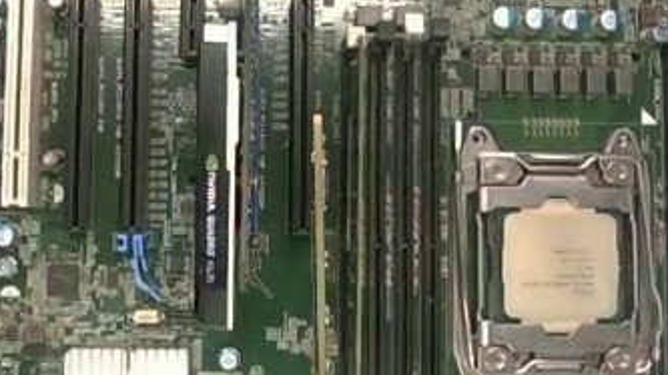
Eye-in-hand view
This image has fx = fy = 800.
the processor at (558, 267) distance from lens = 11.5 in
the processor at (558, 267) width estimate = 1.7 in
